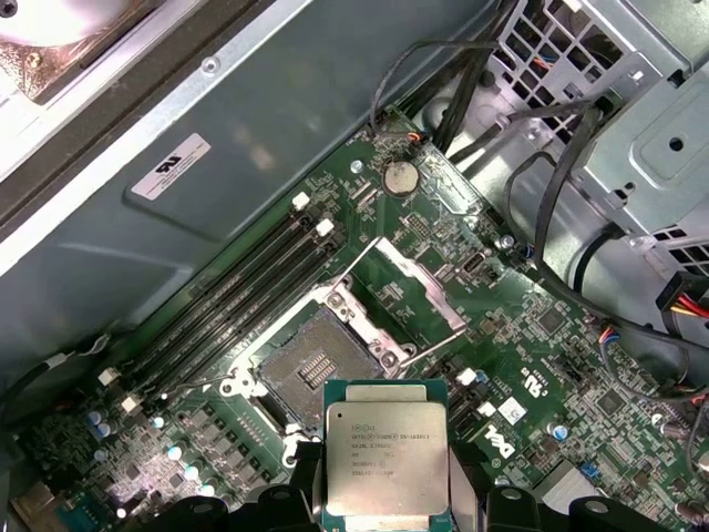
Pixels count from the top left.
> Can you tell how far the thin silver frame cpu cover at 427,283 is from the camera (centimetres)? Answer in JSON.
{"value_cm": 26.0}
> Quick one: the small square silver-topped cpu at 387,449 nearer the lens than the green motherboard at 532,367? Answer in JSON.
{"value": true}
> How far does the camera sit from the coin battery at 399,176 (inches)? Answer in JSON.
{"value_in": 10.3}
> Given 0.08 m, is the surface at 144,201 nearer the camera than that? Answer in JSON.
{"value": false}
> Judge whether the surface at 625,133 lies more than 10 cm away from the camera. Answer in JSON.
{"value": true}
